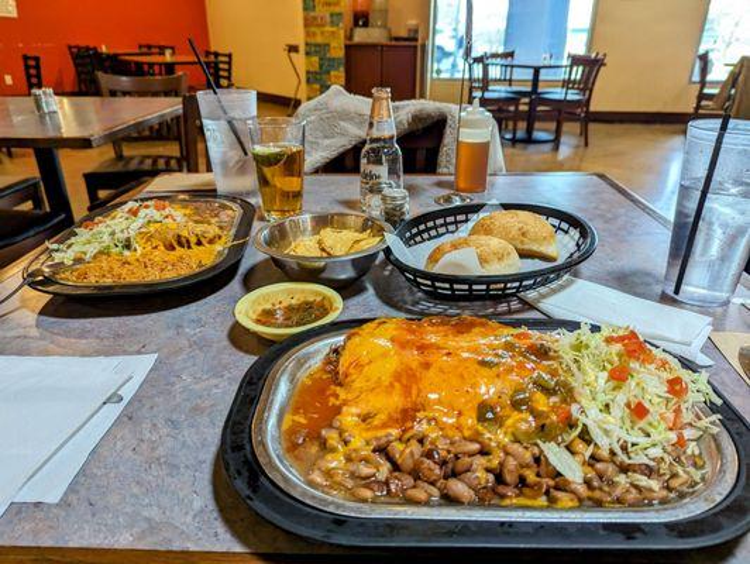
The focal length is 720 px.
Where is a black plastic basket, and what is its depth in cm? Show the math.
Location: (488, 282)
Edge pixels: (389, 260), (595, 246)
Apparent span = sqrt((595 - 389)**2 + (260 - 246)**2) = 206 px
True span ~ 21.0 cm
Depth = focal length * true span / apparent span = 720 * 21.0 / 206 = 73.4 cm
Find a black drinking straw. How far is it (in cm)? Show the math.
Location: (705, 185)
Edge pixels: (677, 295), (736, 72)
Apparent span = sqrt((736 - 677)**2 + (295 - 72)**2) = 231 px
True span ~ 22.7 cm
Depth = focal length * true span / apparent span = 720 * 22.7 / 231 = 70.8 cm
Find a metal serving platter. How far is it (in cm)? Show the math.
Location: (148, 286)
Edge pixels: (30, 286), (250, 224)
Apparent span = sqrt((250 - 30)**2 + (286 - 224)**2) = 229 px
True span ~ 24.5 cm
Depth = focal length * true span / apparent span = 720 * 24.5 / 229 = 77.0 cm
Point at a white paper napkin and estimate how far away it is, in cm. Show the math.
Location: (626, 313)
Edge pixels: (525, 293), (707, 337)
Apparent span = sqrt((707 - 525)**2 + (337 - 293)**2) = 187 px
True span ~ 18.2 cm
Depth = focal length * true span / apparent span = 720 * 18.2 / 187 = 70.1 cm
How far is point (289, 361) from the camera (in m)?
0.601
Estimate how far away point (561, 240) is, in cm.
86.5
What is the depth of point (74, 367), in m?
0.627
